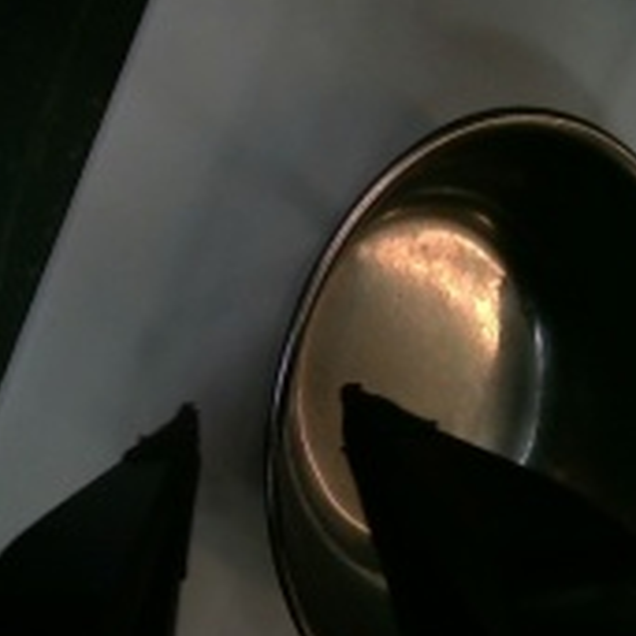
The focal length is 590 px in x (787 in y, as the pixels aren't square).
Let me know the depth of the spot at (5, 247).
0.166 metres
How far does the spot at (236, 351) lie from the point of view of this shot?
0.186 metres
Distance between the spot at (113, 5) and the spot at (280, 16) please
0.050 metres
